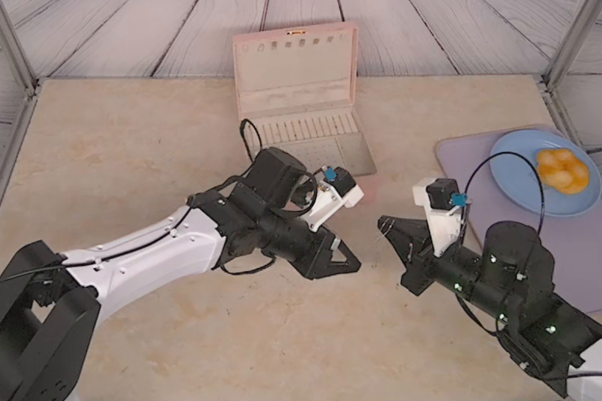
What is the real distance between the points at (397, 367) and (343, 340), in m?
0.087
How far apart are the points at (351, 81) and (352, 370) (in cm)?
50.6
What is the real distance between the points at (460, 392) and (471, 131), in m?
0.521
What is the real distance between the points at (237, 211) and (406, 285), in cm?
23.9
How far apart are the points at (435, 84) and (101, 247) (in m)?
0.914
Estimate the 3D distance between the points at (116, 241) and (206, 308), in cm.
41.6
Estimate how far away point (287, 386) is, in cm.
82.2
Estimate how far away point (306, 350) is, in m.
0.857
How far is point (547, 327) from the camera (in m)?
0.593
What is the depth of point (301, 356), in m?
0.851
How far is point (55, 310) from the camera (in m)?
0.448
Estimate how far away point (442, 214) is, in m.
0.656
